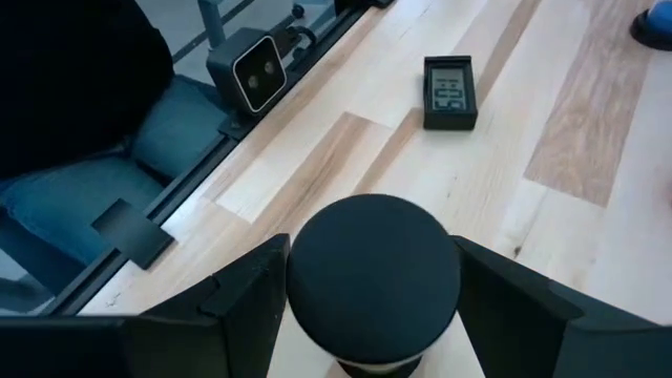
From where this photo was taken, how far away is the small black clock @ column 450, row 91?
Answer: 0.243 m
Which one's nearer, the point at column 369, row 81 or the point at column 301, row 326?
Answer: the point at column 301, row 326
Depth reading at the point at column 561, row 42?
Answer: 0.275 m
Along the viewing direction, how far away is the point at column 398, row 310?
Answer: 0.080 m
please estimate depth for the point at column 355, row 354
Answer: 0.076 m
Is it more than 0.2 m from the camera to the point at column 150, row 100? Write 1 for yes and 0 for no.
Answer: 1
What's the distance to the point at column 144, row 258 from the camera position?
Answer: 0.207 m
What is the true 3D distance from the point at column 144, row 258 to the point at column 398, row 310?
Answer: 0.184 m
